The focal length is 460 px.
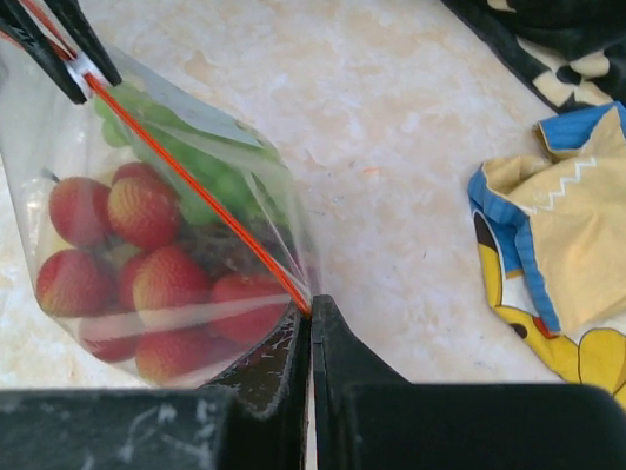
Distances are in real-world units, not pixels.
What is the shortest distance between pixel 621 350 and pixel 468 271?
138 mm

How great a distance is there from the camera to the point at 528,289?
382 millimetres

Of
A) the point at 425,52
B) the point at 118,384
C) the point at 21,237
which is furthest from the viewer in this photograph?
the point at 425,52

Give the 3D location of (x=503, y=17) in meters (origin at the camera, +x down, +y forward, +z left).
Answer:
(-0.224, 0.467, -0.196)

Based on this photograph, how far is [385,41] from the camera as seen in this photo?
480mm

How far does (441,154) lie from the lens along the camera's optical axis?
43.8cm

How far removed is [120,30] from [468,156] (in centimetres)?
36.2

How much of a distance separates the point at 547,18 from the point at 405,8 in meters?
0.145

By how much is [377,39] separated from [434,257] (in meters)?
0.240

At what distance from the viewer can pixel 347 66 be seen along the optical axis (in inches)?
18.28

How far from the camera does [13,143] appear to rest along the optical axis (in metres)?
0.396

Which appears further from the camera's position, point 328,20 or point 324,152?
point 328,20

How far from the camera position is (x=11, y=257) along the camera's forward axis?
0.371 metres

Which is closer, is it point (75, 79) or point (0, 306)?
point (75, 79)

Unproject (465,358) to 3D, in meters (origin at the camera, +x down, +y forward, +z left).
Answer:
(0.101, 0.374, -0.125)

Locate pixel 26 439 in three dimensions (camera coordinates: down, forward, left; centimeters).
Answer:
(1.4, 3.2, 2.0)

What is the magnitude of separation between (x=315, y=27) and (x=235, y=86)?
0.111m

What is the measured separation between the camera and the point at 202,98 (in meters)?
0.436

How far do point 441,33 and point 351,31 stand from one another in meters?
0.099

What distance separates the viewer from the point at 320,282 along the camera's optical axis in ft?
1.259

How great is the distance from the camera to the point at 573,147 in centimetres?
41.1

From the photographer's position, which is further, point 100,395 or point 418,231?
point 418,231

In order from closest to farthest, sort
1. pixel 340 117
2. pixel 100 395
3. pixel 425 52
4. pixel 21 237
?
1. pixel 100 395
2. pixel 21 237
3. pixel 340 117
4. pixel 425 52
